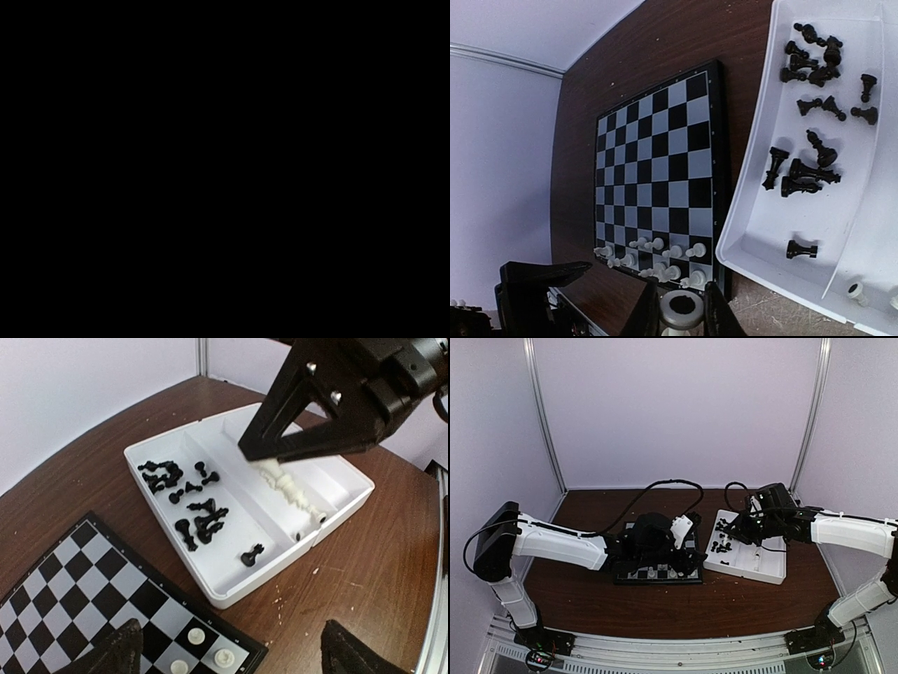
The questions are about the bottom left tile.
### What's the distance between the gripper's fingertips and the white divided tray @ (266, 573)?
13.4 cm

